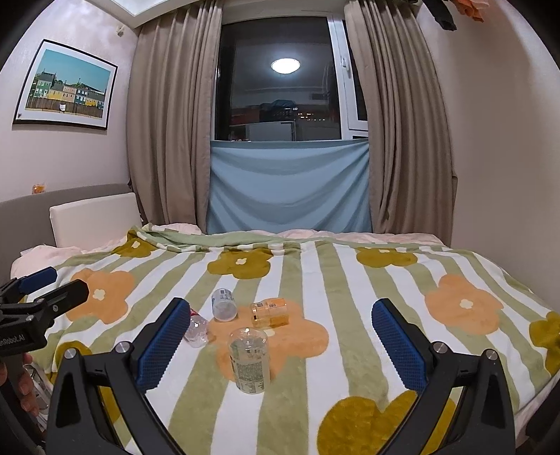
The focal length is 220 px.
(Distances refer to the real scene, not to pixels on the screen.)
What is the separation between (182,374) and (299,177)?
4.122 ft

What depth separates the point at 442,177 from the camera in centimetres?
108.4

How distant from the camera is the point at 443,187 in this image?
3.559 feet

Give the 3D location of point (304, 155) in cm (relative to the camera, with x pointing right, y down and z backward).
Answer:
(15.8, -46.4, -133.5)

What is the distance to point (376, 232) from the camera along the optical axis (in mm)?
1245

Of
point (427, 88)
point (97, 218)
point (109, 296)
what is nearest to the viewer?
point (109, 296)

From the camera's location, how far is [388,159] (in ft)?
3.622

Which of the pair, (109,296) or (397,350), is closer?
(397,350)

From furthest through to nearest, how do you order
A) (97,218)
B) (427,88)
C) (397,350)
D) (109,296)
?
1. (427,88)
2. (97,218)
3. (109,296)
4. (397,350)

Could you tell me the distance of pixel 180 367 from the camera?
0.321m

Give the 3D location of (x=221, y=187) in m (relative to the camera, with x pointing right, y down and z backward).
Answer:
(-0.383, -0.266, -1.394)

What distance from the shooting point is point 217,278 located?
0.713 m

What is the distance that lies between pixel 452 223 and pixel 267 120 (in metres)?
1.429

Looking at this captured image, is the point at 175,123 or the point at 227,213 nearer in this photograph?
the point at 175,123

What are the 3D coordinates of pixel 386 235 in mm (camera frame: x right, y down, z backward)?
(608, 38, -1143)

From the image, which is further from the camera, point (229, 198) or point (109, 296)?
point (229, 198)

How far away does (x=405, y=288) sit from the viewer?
55.3 cm

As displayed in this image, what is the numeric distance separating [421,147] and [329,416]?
143.6 centimetres

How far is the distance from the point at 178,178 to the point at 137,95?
2.551 feet

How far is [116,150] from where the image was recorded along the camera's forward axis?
1111 millimetres

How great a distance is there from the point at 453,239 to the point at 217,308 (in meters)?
1.387

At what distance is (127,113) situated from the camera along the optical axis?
3.640 feet

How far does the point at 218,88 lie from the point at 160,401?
1784 mm
